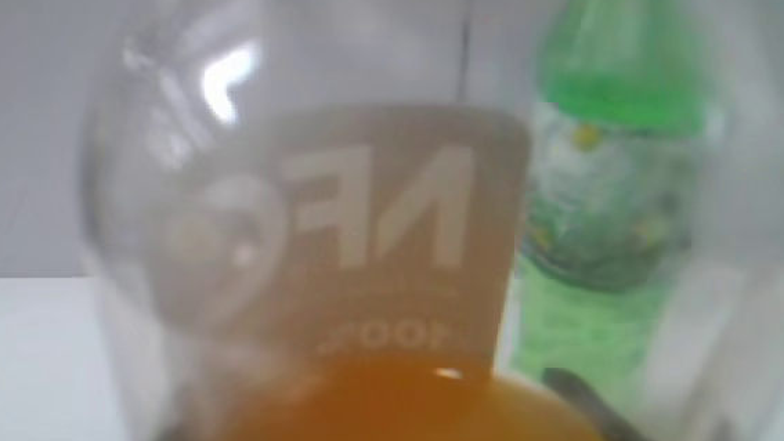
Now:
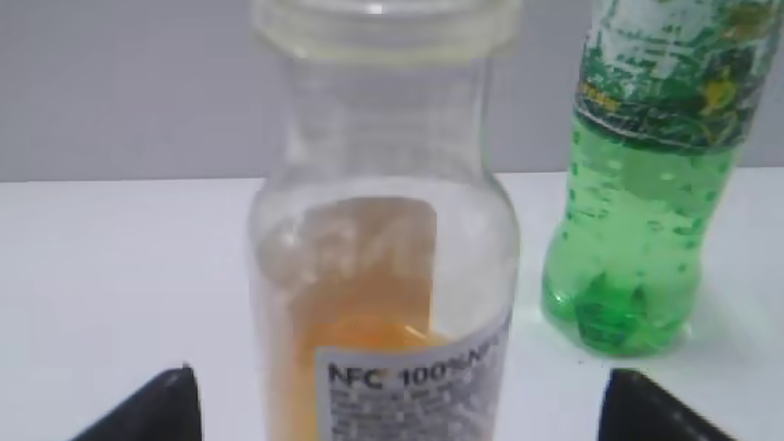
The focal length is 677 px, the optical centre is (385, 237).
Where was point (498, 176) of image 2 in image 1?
hidden
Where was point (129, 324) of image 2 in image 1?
[63, 435]
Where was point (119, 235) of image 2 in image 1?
[73, 336]
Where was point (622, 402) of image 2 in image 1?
on the gripper
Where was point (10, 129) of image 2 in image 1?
out of view
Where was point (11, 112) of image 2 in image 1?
out of view
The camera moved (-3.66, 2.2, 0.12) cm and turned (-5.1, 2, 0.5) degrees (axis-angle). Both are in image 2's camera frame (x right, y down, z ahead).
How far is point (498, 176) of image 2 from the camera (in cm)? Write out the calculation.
Same point in image 1: hidden, so can't triangulate
Depth ~ 41.3 cm
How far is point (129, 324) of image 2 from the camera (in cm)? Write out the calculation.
Same point in image 1: (63, 435)
Lens distortion: small
Corrected for the turn = (63, 435) rotated by (5.1, -2, -0.5) degrees = (43, 377)
Disparity in x = 43 - 129 = -86 px
Pixels from centre = 43 - 385 = -342 px
Depth = (focal length * move right - pixels from centre * move ahead) / disparity = (677 * (-3.66) - (-342) * 0.12) / (-86) = (-2477.82 - (-41.04)) / (-86) = -2436.78 / (-86) = 28.3 cm
